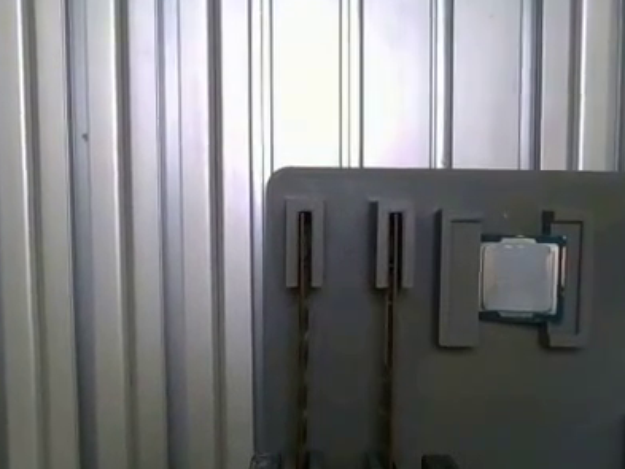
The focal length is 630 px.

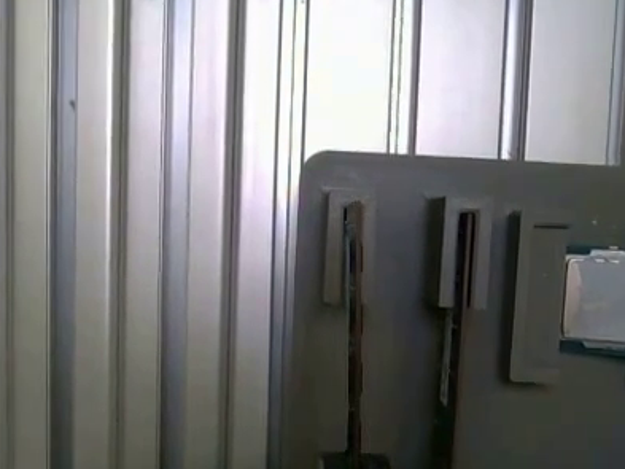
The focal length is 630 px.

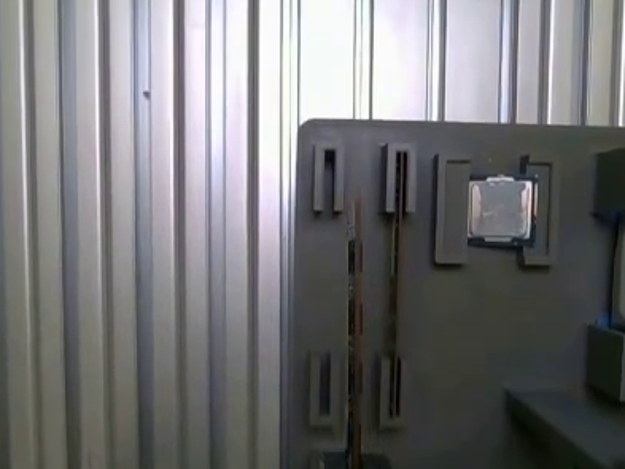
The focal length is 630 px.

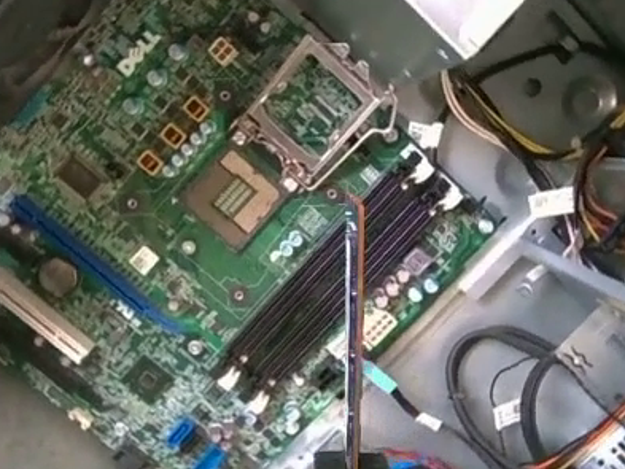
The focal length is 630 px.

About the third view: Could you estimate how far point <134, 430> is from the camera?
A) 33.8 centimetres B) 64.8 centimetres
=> A
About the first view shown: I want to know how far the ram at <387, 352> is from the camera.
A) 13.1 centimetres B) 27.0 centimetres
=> B
